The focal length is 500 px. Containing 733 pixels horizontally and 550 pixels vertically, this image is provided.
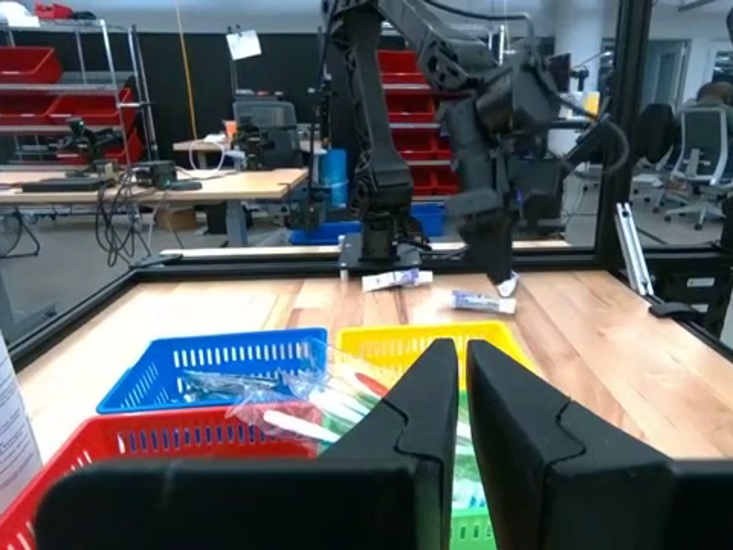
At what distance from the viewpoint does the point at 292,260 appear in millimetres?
808

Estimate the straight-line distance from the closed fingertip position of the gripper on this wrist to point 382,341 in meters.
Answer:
0.336

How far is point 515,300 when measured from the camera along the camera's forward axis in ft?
1.979

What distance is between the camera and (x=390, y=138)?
71.8 centimetres

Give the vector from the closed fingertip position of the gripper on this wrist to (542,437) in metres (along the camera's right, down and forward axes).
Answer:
(0.001, 0.001, -0.045)

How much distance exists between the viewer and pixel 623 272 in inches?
28.31

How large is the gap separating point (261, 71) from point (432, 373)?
12.236 feet

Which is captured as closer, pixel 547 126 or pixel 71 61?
pixel 547 126

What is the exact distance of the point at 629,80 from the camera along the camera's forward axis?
669mm

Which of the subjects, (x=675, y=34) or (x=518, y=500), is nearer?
(x=518, y=500)

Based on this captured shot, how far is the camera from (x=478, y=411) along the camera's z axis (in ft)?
0.295

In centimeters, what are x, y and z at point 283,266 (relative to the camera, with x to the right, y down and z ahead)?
(-12.5, -1.3, 77.3)

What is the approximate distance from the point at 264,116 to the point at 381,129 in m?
2.243

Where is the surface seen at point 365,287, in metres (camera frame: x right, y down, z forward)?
(0.001, 0.018, 0.697)

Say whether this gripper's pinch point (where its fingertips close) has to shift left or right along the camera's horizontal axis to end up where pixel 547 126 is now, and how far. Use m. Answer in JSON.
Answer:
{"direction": "right", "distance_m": 0.161}

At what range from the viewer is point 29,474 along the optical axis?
29.9cm

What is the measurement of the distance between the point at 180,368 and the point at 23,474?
0.501ft

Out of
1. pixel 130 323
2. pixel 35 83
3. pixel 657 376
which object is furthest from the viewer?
pixel 35 83

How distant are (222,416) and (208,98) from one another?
3.522 metres

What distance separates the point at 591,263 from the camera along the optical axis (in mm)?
749

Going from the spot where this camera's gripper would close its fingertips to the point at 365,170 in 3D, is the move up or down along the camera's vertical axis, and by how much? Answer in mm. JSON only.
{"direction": "up", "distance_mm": 169}

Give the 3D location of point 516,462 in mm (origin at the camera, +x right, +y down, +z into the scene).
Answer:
(22, 27, 69)

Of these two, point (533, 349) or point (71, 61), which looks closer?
point (533, 349)

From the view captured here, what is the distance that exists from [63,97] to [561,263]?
362.7 cm

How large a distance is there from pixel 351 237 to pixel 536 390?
80.5cm

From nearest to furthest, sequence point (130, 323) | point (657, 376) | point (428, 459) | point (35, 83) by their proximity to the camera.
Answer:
point (428, 459)
point (657, 376)
point (130, 323)
point (35, 83)

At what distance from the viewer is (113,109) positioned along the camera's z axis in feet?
11.195
